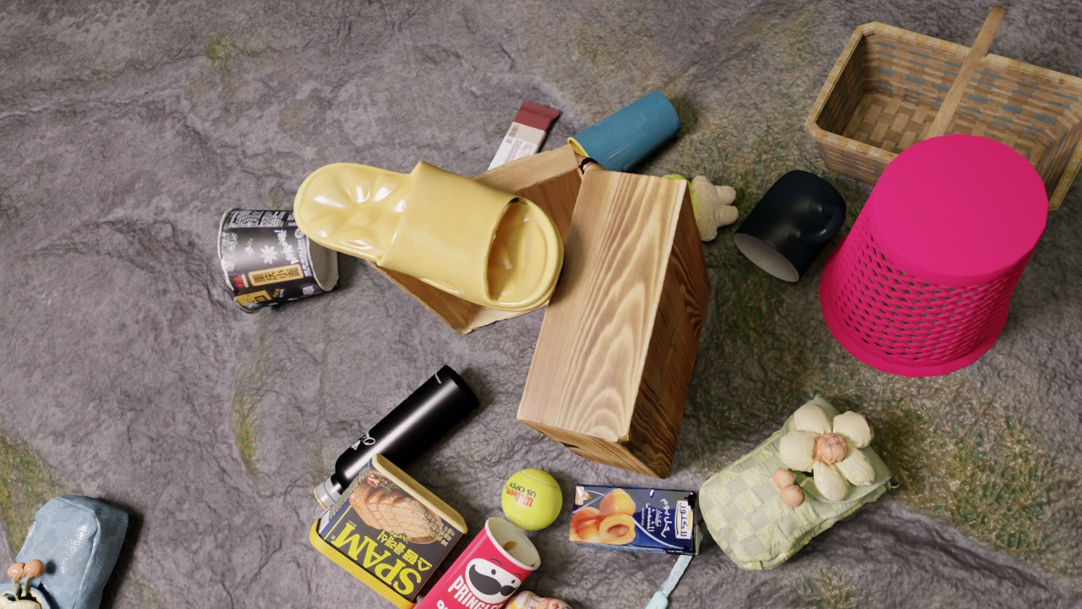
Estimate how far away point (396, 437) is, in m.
0.87
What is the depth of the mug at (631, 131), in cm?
93.8
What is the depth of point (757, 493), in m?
0.69
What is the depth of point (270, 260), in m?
0.94
